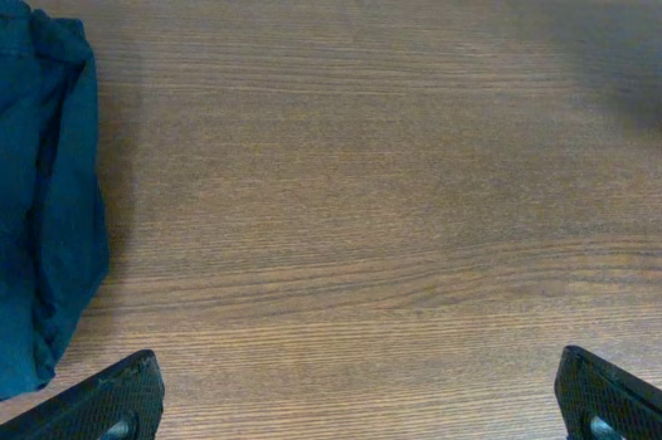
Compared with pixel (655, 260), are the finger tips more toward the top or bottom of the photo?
bottom
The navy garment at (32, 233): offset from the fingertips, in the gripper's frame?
left: 0.187 metres, down: 0.032 metres, forward: 0.133 metres
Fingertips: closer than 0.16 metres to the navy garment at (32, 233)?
no
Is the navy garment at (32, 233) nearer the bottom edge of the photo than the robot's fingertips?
no
